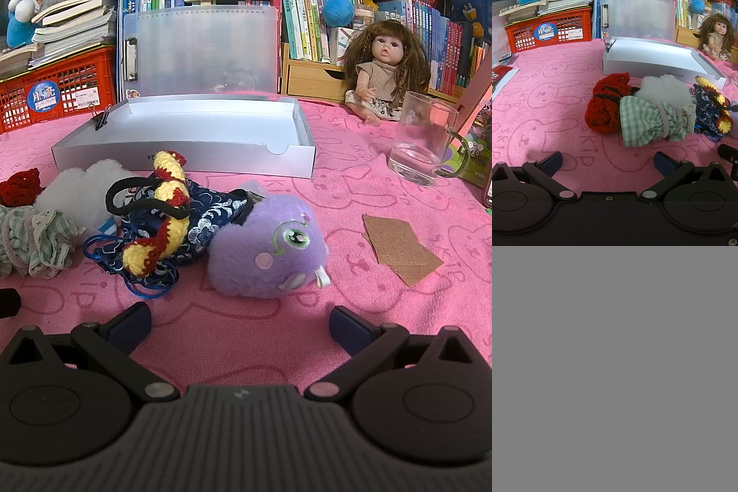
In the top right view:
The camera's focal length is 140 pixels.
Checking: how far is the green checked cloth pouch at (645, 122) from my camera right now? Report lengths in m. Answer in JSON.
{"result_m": 0.132}

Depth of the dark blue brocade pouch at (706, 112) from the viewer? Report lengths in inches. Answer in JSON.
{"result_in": 6.9}

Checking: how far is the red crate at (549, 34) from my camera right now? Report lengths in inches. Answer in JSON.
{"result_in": 17.7}

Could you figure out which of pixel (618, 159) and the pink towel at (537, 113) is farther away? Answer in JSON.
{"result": "pink towel at (537, 113)"}

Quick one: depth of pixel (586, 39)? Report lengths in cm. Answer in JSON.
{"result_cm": 48.3}

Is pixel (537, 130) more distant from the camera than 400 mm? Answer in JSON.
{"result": false}

